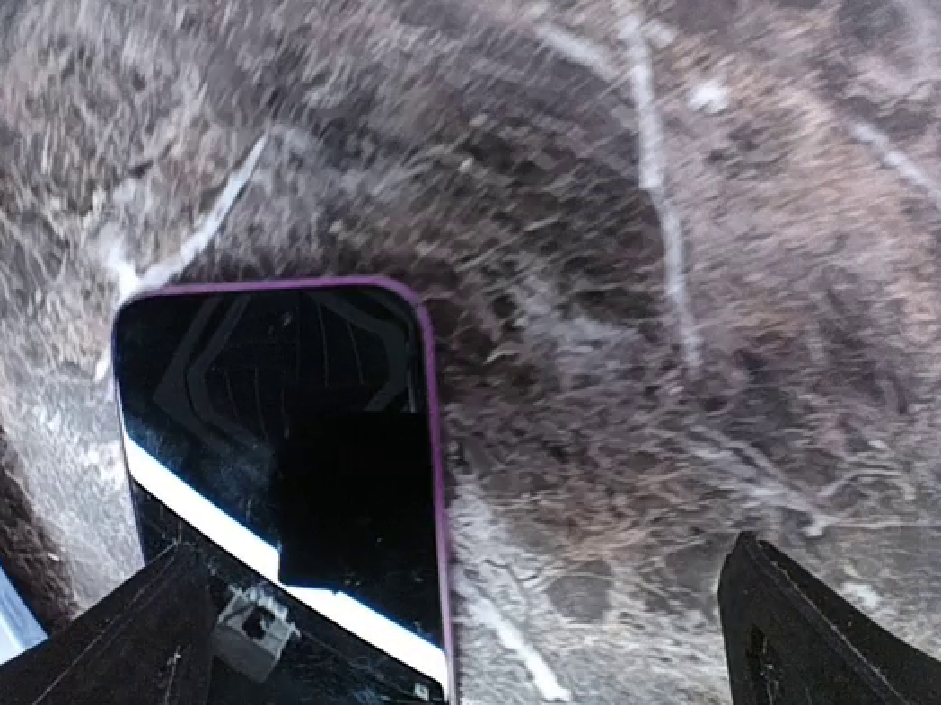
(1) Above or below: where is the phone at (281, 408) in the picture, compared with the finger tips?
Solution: above
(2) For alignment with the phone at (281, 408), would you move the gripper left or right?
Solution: left
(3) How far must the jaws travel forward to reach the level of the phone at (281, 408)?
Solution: 1.3 inches
